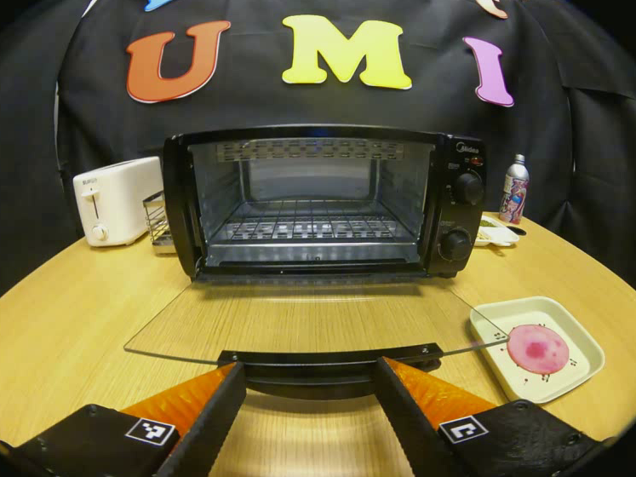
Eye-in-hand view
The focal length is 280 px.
Query: Work out which of the spot at (427,365) and the spot at (357,255) is closer to the camera.
Result: The spot at (427,365).
Query: Let me check the distance from the spot at (430,70) to the spot at (373,294).
Result: 669mm.
Query: From the camera, how far is the spot at (430,70)?
Result: 538mm.
Query: depth of the spot at (340,381)
Result: 137mm.
Query: What distance is the spot at (290,242) from the camera at?
Result: 300mm.
